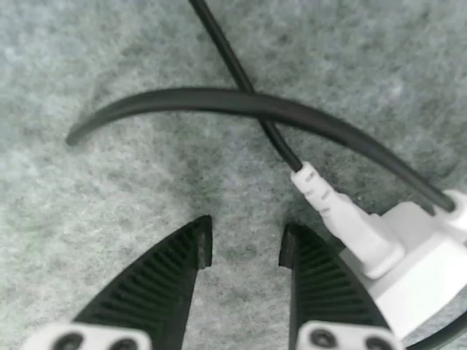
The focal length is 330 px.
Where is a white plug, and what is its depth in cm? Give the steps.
Location: (329, 210)
Edge pixels: (296, 172), (391, 267)
Size in the image = sqrt((391 - 296)**2 + (267 - 172)**2) = 134 px
Real size ~ 4.0 cm
Distance = focal length * real size / size in the image = 330 * 4.0 / 134 = 9.9 cm
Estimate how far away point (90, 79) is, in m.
0.100
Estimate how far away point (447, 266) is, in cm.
9.5
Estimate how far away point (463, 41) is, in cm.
9.1
